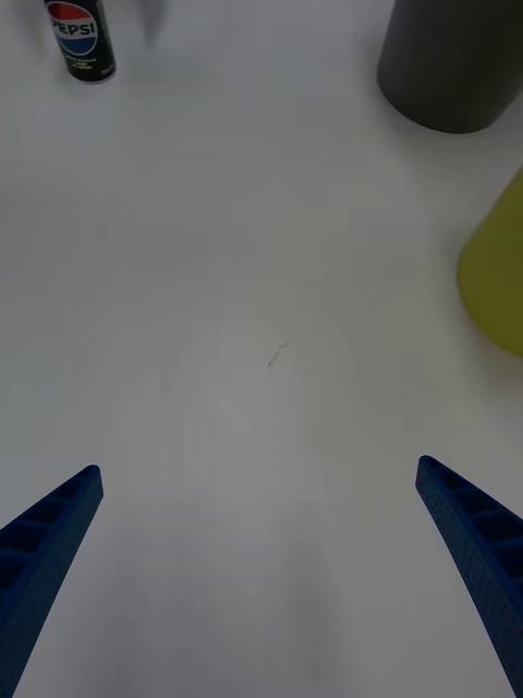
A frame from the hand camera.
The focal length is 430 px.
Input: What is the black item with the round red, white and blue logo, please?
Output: A Pepsi can
Input: Of the can at 82,38 and pixel 246,96, which has the smaller depth?
Output: the can at 82,38
Input: What is the distance between pixel 205,208 and the can at 82,38, measured point to point? Spell it out.
Output: two hundred two millimetres
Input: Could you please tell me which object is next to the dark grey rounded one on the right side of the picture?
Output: A yellow-green rounded object is next to the dark grey one.
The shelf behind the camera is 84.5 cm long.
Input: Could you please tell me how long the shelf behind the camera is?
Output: The shelf behind the camera is 84.5 cm long.
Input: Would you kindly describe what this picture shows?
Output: The picture shows a pale surface with a Pepsi can at the top left, a dark grey and a yellow-green rounded object on the right, and two blue gripper fingers at the bottom.
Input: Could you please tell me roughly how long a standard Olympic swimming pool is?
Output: A standard Olympic swimming pool is 50 metres long.
Input: Is the separation between pixel 459,329 and the camera under 910 millimetres? Return a boolean.
Output: true
